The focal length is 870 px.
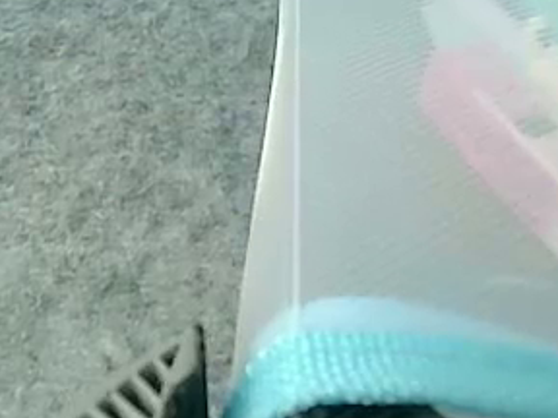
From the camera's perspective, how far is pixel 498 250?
0.578ft

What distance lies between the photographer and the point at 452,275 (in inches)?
6.81

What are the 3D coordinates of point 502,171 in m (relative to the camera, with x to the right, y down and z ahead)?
(0.048, -0.008, 0.188)

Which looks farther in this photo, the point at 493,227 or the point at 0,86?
the point at 0,86

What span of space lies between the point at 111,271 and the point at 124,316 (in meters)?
0.013

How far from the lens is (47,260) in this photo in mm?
221

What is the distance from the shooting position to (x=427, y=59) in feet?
0.683

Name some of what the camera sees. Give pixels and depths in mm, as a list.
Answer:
- pouch (502, 184): 186 mm

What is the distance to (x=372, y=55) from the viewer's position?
0.687 feet

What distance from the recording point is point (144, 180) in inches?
8.94

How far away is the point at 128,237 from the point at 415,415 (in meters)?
0.128

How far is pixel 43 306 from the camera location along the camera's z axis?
0.703ft

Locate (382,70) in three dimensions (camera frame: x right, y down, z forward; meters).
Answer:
(0.025, -0.033, 0.206)

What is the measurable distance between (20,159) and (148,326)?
0.212 feet

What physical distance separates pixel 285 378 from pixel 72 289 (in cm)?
11.8

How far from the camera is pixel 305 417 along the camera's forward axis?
0.108 m
